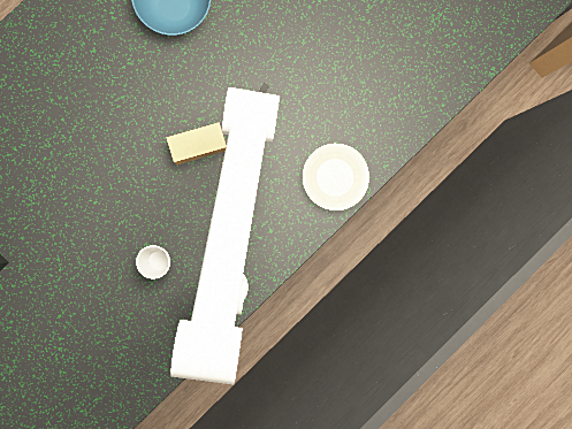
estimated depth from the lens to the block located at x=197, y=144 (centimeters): 128
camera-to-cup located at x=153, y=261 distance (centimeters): 131
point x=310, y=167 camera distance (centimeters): 133
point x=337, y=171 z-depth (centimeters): 134
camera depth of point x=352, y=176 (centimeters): 135
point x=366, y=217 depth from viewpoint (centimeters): 207
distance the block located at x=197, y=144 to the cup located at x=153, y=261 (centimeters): 27
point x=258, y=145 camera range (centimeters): 84
